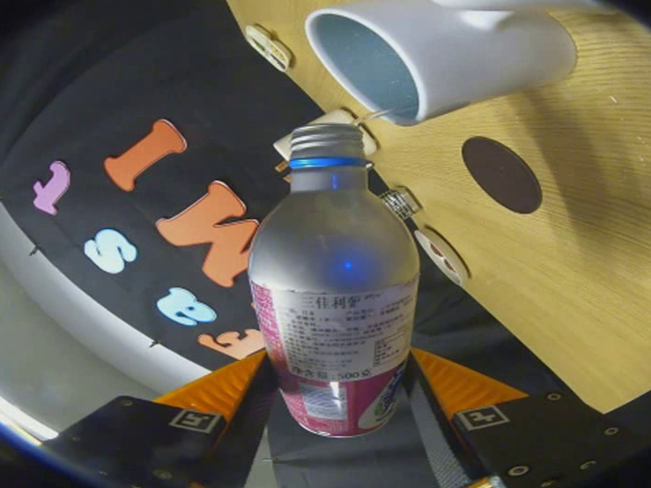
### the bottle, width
roughly 2.3 inches

